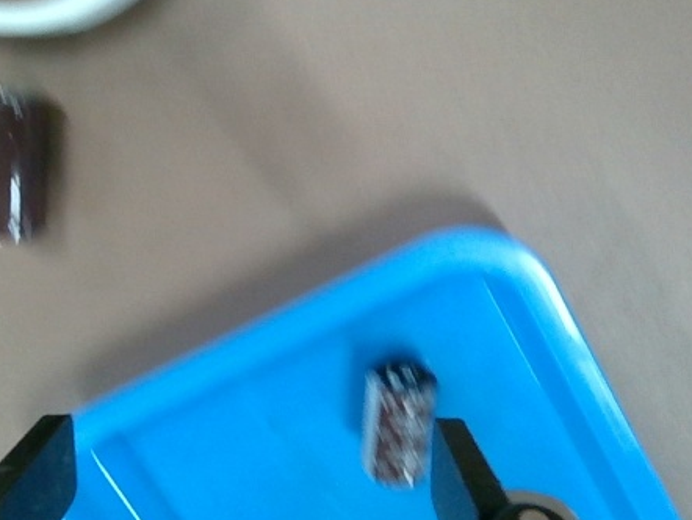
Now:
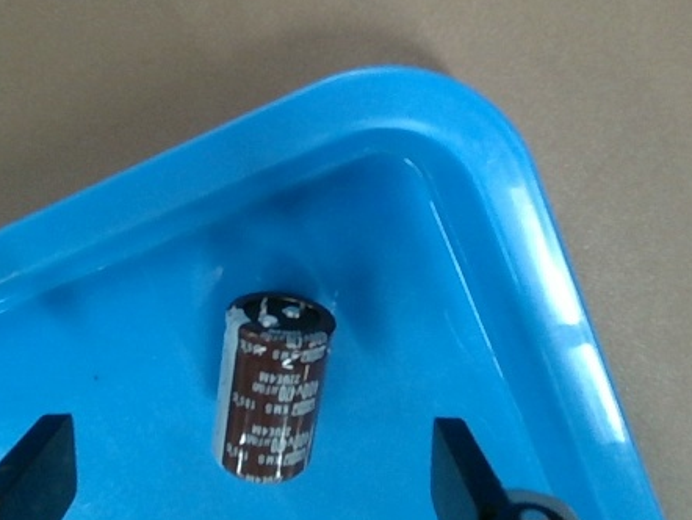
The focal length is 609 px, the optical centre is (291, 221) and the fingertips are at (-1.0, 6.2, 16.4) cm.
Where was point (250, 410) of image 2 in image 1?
[388, 437]
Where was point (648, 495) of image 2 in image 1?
[659, 487]
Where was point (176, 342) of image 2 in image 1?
[331, 398]
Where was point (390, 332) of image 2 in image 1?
[473, 382]
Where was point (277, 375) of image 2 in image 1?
[406, 415]
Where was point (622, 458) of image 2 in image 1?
[637, 462]
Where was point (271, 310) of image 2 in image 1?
[395, 373]
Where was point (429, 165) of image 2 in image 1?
[490, 279]
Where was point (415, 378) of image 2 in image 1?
[492, 411]
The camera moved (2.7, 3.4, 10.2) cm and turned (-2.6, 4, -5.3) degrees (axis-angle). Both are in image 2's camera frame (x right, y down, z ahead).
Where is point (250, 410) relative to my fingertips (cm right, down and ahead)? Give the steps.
Same point in image 1: (388, 437)
Lens distortion: small
Corrected for the turn = (388, 437) rotated by (2.6, -4, 5.3) degrees = (325, 411)
Disparity in x = 325 - 250 = 75 px
Pixels from centre = 325 - 291 = 34 px
Depth = (focal length × move right - pixels from centre × move ahead) / disparity = (609 × 2.7 - 34 × 10.2) / 75 = (1644.3 - 346.8) / 75 = 1297.5 / 75 = 17.3 cm
Right of the camera = (x - centre x) × depth / focal length = (250 - 291) × 17.3 / 609 = -1.2 cm
Down from the camera = (y - centre y) × depth / focal length = (410 - 221) × 17.3 / 609 = 5.4 cm
From the fingertips = (right, down, depth) - fingertips = (-1.2, 5.4, 17.3) - (-1.0, 6.2, 16.4) = (-0.2, -0.8, 0.9) cm
Between the fingers? maybe
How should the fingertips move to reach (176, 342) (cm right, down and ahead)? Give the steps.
Same point in image 1: (331, 398)
Lens distortion: small
Corrected for the turn = (331, 398) rotated by (2.6, -4, 5.3) degrees = (273, 369)
Disparity in x = 273 - 176 = 97 px
Pixels from centre = 273 - 291 = -18 px
Depth = (focal length × move right - pixels from centre × move ahead) / disparity = (609 × 2.7 - (-18) × 10.2) / 97 = (1644.3 - (-183.6)) / 97 = 1827.9 / 97 = 18.8 cm
Right of the camera = (x - centre x) × depth / focal length = (176 - 291) × 18.8 / 609 = -3.6 cm
Down from the camera = (y - centre y) × depth / focal length = (342 - 221) × 18.8 / 609 = 3.7 cm
From the fingertips = (right, down, depth) - fingertips = (-3.6, 3.7, 18.8) - (-1.0, 6.2, 16.4) = (-2.6, -2.5, 2.4) cm
Between the fingers? no
